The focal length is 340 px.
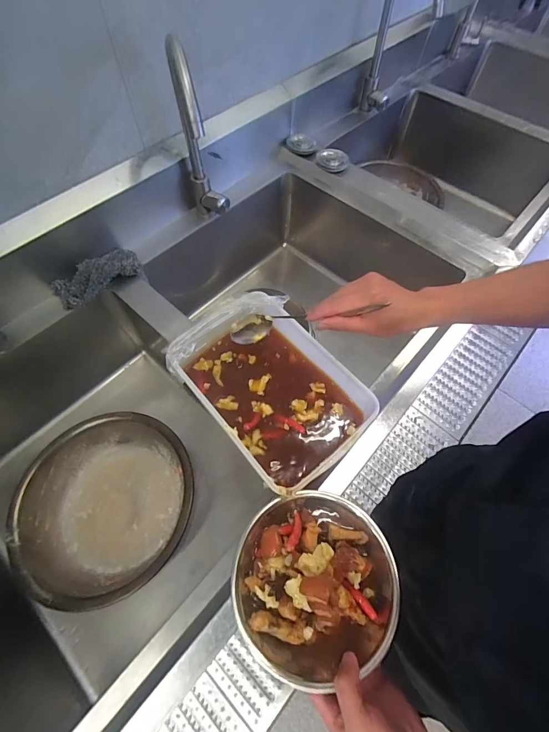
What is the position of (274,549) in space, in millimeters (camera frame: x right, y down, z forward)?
(0, 227, 417)

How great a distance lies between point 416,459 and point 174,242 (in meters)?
1.18

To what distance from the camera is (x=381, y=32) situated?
0.92m

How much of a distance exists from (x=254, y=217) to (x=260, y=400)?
2.098 feet

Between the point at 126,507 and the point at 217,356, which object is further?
the point at 126,507

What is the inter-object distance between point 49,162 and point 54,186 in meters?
0.04

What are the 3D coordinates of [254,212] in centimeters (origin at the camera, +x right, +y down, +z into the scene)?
(-5.5, -43.1, 94.4)

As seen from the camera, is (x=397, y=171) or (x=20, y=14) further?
(x=397, y=171)

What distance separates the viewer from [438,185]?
117.5cm

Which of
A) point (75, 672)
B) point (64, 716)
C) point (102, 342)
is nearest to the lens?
point (64, 716)

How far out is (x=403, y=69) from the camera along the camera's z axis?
3.692ft

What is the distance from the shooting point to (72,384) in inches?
33.31

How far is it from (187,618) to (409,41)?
1568 millimetres

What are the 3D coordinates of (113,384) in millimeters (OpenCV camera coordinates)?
(-409, 46, 856)

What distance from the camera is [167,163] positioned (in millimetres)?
684

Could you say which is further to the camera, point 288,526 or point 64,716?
point 64,716

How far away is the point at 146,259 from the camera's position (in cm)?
76.1

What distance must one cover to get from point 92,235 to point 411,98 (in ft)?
3.62

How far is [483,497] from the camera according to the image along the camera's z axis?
1.000 ft

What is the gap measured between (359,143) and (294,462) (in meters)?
1.13

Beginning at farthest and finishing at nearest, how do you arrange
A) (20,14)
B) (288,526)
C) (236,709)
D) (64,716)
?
(236,709), (64,716), (20,14), (288,526)

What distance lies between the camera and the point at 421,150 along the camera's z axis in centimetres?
119.6

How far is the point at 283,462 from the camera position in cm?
49.6
